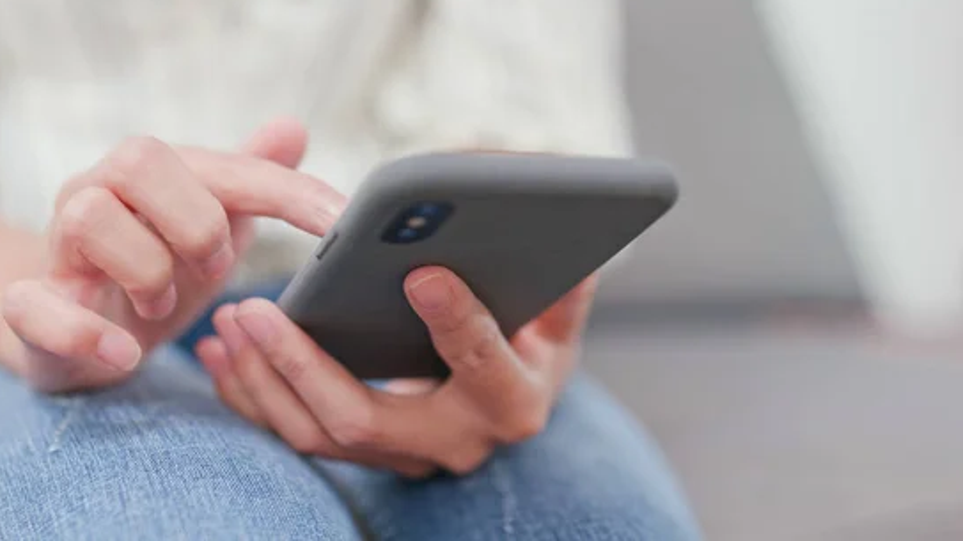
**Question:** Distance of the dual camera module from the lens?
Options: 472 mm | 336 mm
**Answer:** 472 mm

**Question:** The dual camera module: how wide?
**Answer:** 10 mm

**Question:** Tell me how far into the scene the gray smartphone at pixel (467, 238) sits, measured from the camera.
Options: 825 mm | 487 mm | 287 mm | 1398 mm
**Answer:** 487 mm

